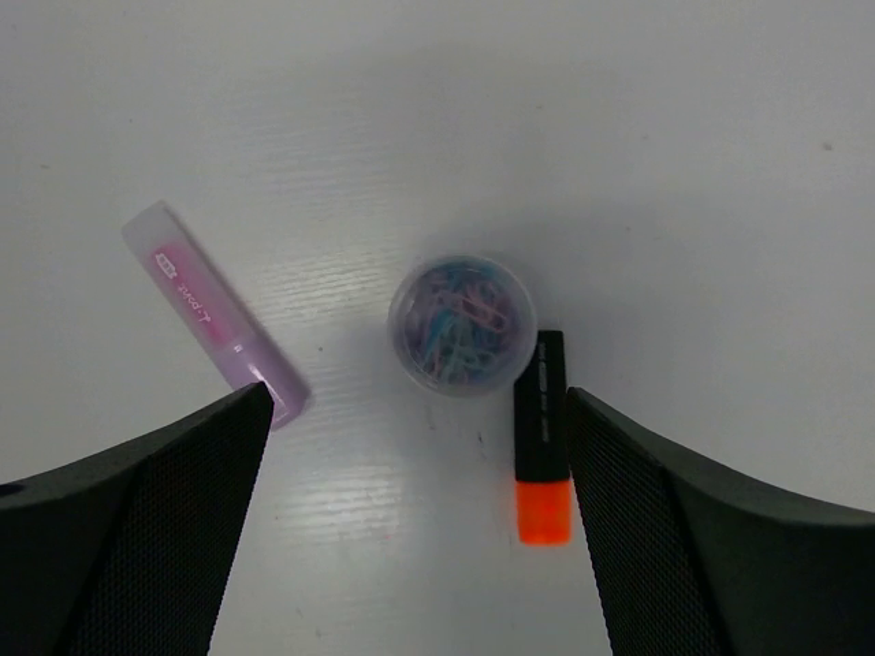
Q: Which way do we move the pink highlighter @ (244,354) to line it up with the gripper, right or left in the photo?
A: right
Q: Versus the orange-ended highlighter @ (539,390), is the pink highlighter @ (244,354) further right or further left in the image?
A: left
